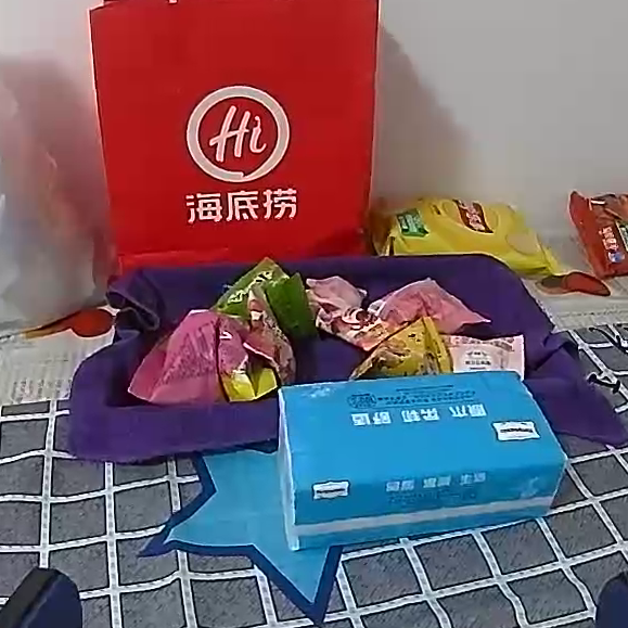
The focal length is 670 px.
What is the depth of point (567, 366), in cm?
46.6
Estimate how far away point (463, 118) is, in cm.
64.9
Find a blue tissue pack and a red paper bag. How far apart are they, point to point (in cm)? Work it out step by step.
Blue tissue pack: pixel (395, 458), depth ≈ 35.3 cm
Red paper bag: pixel (232, 100), depth ≈ 49.5 cm
Gap across the image ≈ 29.2 cm
Depth gap = 49.5 - 35.3 = 14.2 cm
Total distance = √(gap across the image² + depth gap²) = √(29.2² + 14.2²) = 32.5 cm
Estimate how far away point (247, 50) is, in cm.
47.0
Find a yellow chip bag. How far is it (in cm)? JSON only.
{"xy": [437, 222], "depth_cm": 63.4}
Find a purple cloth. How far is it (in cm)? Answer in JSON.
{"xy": [112, 423], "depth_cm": 40.6}
